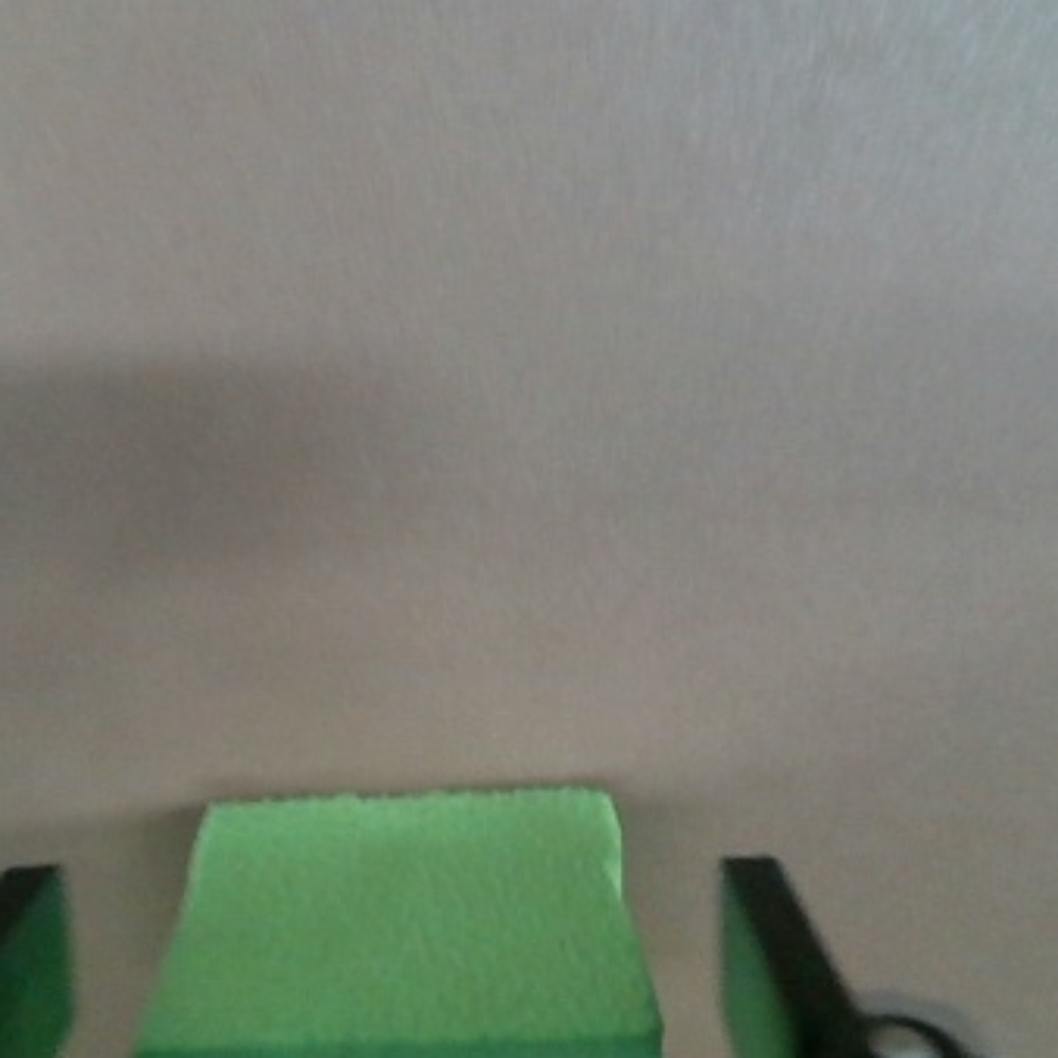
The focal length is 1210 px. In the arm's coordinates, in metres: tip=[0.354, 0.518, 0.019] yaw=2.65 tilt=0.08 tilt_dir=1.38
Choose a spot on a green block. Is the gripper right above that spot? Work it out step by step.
Green block: pixel (404, 994)
Spot straight below the gripper: (399, 884)
Error right in the image: about 0.001 m
Error up in the image: about 0.000 m
Image right, in the arm's axes = (cos(yaw), sin(yaw)) = (cos(2.65), sin(2.65)) = (-0.882, 0.472)
Image up, in the arm's axes = (-sin(yaw), cos(yaw)) = (-0.472, -0.882)
Move = error right * image right + error up * image up = 0.001 * (-0.882, 0.472) + 0.000 * (-0.472, -0.882) = (-0.001, 0.000) m
Goal = tip + move = (0.354, 0.518) + (-0.001, 0.000) = (0.353, 0.518) m
Distance to move = sqrt((-0.001)^2 + 0.000^2) = 0.001 m
Lined up (within 0.02 m)? 0.001 < 0.02, so yes
